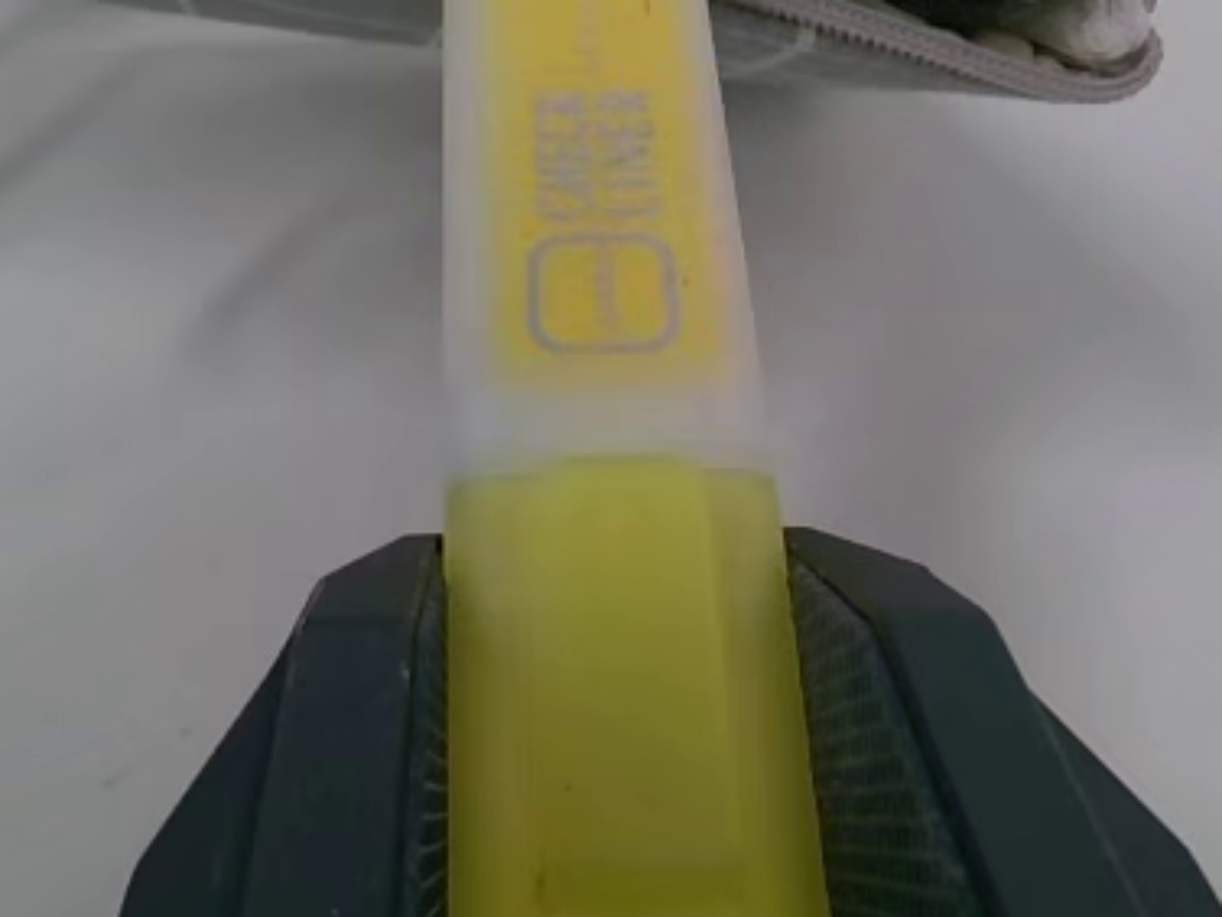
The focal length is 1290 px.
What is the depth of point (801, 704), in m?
0.084
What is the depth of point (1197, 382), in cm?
21.2
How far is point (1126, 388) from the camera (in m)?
0.212
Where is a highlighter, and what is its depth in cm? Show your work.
Pixel: (606, 499)
Opposite edges: (454, 407), (759, 402)
Span in pixels = √((759 − 454)² + (407 − 402)²) = 305 px
Real span ≈ 2.2 cm
Distance from the camera = focal length × real span ÷ span in pixels = 1290 × 2.2 ÷ 305 = 9.3 cm
